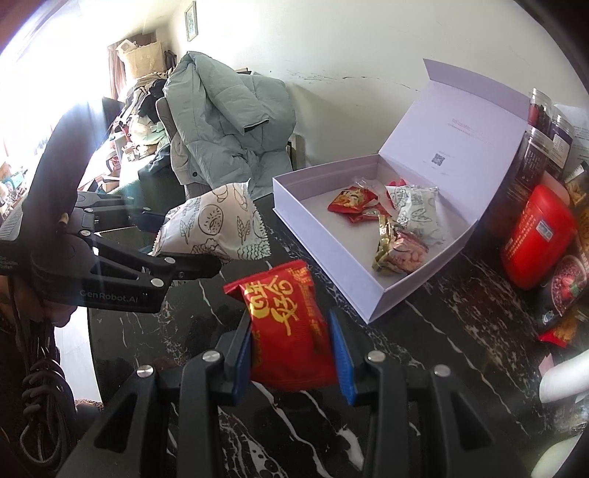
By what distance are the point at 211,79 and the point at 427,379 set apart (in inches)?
35.61

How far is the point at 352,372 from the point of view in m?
0.07

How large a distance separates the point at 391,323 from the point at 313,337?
153 millimetres

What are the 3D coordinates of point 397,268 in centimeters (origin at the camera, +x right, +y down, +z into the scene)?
(11.9, 1.5, 23.7)

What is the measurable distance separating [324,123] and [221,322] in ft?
2.49

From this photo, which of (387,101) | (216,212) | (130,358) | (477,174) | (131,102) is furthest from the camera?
(131,102)

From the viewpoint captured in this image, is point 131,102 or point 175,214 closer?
point 175,214

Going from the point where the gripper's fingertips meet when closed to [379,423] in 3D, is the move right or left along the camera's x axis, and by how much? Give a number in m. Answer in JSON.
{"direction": "right", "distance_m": 0.022}

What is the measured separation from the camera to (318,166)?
335 mm

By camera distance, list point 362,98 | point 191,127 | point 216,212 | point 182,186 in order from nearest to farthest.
point 216,212 → point 362,98 → point 191,127 → point 182,186

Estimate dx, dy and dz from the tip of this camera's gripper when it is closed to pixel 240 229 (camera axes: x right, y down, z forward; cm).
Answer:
(-4.0, -5.5, 3.6)

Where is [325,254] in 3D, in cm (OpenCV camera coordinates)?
(3.7, 0.0, 25.2)

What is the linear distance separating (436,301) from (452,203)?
16.1 cm

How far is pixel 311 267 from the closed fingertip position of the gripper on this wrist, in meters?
0.15

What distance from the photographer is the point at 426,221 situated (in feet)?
0.86

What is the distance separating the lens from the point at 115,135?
1873 mm

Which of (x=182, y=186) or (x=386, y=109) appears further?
(x=182, y=186)

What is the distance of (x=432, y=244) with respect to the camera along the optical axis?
279mm

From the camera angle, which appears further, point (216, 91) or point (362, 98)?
point (216, 91)

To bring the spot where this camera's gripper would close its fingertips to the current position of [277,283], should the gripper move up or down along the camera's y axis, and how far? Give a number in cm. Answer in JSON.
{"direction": "up", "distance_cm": 2.1}

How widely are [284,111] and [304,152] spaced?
20.5cm

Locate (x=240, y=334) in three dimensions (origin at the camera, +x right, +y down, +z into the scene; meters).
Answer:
(-0.022, 0.034, 0.090)

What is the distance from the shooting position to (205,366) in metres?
0.07

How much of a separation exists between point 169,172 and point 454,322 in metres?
1.03

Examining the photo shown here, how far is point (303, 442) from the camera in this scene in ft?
0.47

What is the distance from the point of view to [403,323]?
0.22 metres

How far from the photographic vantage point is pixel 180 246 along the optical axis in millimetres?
147
